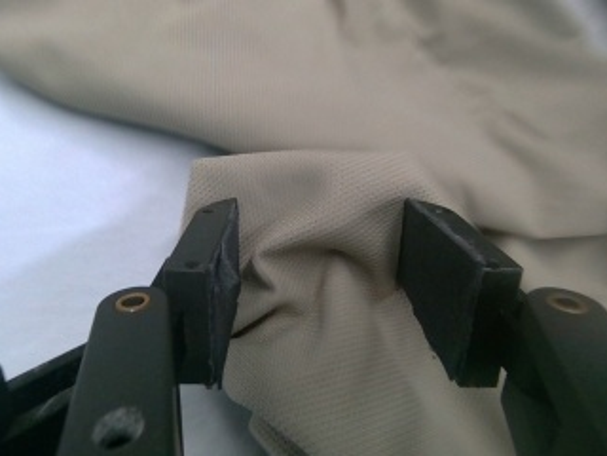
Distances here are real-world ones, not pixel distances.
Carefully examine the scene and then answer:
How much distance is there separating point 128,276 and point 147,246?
1.0 centimetres

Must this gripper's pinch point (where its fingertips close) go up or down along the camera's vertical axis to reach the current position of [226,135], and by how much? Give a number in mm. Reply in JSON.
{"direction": "up", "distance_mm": 30}

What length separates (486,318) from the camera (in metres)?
0.08

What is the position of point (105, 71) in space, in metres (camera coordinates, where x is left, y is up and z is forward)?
(0.057, 0.045, 0.115)

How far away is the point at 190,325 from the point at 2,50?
4.51 inches

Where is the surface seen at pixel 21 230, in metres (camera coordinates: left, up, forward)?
(0.079, -0.001, 0.110)

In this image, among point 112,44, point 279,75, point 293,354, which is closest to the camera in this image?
point 293,354

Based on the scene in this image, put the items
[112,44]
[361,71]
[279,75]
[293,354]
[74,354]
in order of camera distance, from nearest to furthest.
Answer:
[74,354] < [293,354] < [112,44] < [279,75] < [361,71]

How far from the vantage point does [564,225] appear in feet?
0.54

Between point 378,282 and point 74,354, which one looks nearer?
point 74,354

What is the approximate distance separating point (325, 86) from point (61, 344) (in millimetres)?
120

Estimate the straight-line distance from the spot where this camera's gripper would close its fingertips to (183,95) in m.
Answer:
0.06

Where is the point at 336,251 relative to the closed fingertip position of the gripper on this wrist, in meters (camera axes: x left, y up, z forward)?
(-0.006, -0.004, -0.001)

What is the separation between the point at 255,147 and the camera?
4.99 inches

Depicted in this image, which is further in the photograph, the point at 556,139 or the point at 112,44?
the point at 556,139

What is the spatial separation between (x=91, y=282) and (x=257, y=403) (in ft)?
0.19

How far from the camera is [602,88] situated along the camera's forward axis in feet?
0.68

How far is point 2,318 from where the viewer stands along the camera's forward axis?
102mm

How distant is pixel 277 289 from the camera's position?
100mm

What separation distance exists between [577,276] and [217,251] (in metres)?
0.14

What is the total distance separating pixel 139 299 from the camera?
69mm

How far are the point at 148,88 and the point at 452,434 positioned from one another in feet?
0.40

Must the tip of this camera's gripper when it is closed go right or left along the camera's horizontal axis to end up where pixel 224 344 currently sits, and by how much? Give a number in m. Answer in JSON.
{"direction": "left", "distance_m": 0.019}

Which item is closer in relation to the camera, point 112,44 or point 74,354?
point 74,354

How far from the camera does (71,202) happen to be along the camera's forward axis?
0.12 meters

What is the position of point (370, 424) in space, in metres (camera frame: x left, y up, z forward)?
(-0.015, -0.044, 0.093)

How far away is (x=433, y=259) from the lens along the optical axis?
3.56 inches
